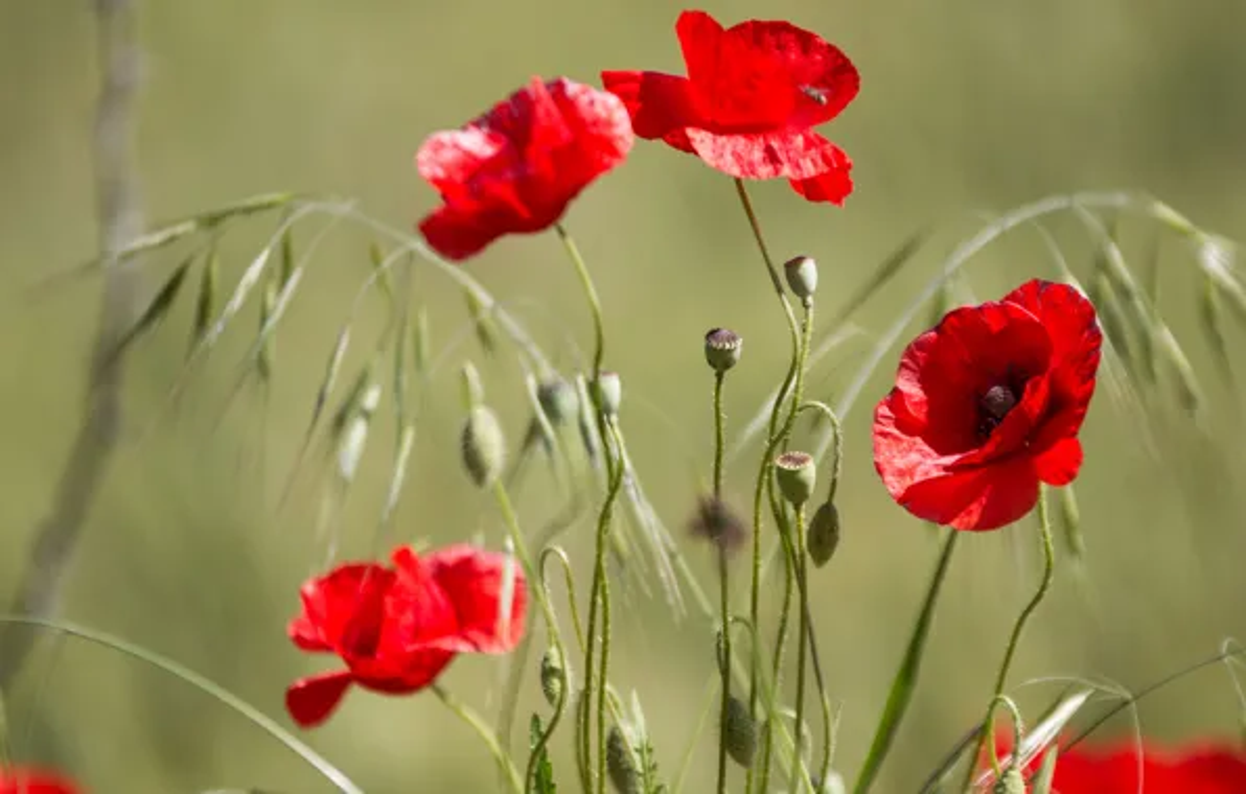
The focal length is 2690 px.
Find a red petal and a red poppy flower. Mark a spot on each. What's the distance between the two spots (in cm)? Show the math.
Red petal: pixel (768, 153), depth ≈ 69.1 cm
Red poppy flower: pixel (749, 103), depth ≈ 69.4 cm
Offset in the image plane ≈ 1.4 cm
Depth offset = 69.4 - 69.1 = 0.3 cm
Distance = sqrt(offset in the image plane^2 + depth offset^2) = sqrt(1.4^2 + 0.3^2) = 1.4 cm
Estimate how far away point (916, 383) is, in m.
0.69
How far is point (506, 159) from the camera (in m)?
0.67
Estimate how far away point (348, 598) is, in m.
0.76
